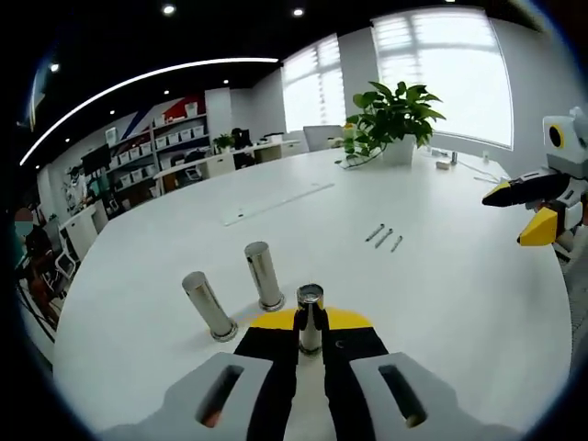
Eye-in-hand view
[INFO] camera range to the held pin @ (310, 313): 100 mm
[INFO] camera-to-spot at (387, 324) distance: 139 mm
[INFO] further back: the spot at (219, 150) or the spot at (459, 151): the spot at (219, 150)
[INFO] depth at the spot at (391, 265): 207 mm
[INFO] the spot at (387, 324)–the held pin @ (310, 313) distance: 85 mm
[INFO] the spot at (318, 220) camera depth: 326 mm
